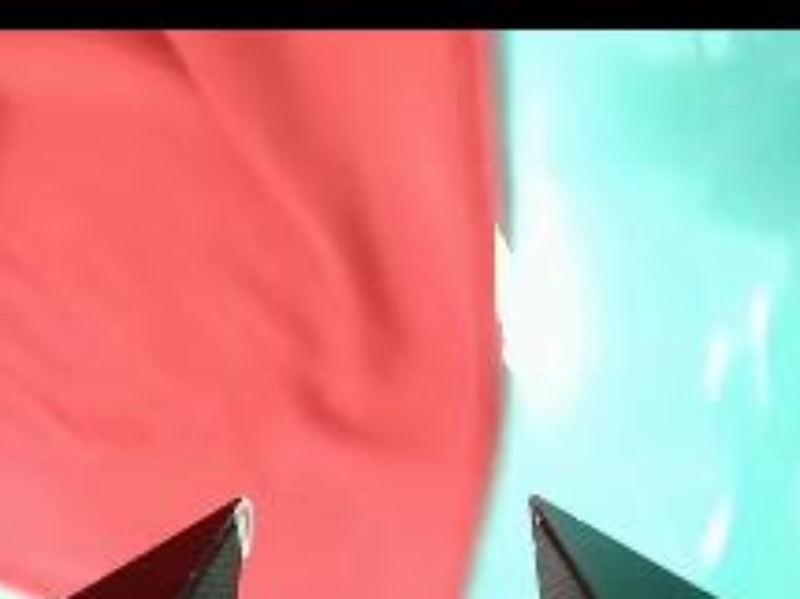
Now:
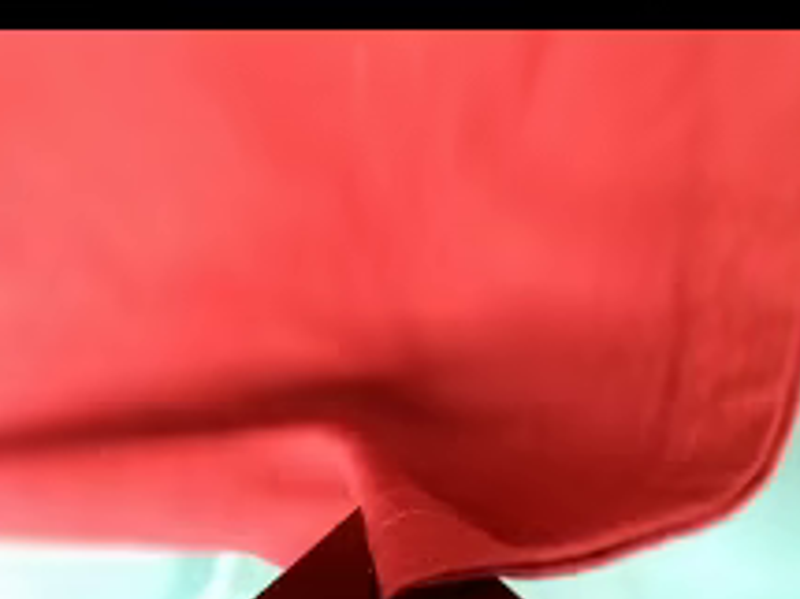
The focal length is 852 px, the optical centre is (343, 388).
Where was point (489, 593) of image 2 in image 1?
on the gripper
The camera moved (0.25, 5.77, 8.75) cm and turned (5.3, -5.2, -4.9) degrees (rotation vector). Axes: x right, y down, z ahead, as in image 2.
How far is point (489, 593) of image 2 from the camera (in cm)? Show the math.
In image 1: it moves with the camera, so can't triangulate
Depth by eye ≈ 12.0 cm
